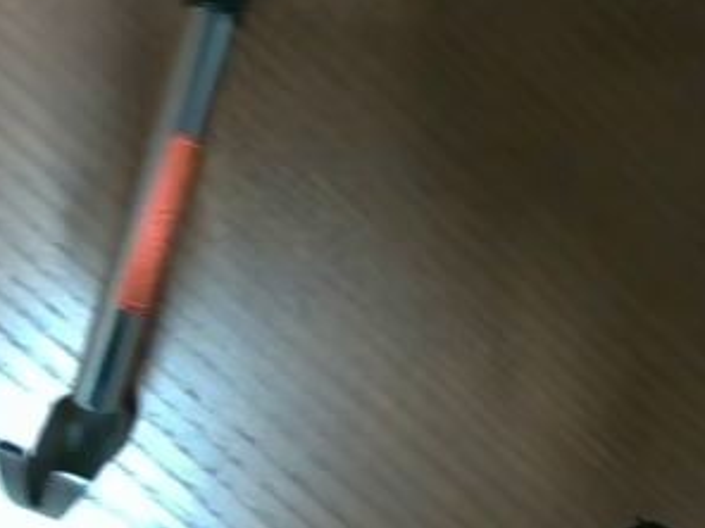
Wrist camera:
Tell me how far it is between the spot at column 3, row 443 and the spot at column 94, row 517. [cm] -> 2.9 cm
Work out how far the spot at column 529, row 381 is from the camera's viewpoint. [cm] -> 19.2 cm
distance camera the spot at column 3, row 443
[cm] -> 17.5 cm
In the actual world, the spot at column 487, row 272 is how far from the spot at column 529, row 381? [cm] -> 2.9 cm
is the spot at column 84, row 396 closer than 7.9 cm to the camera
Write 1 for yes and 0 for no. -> 0
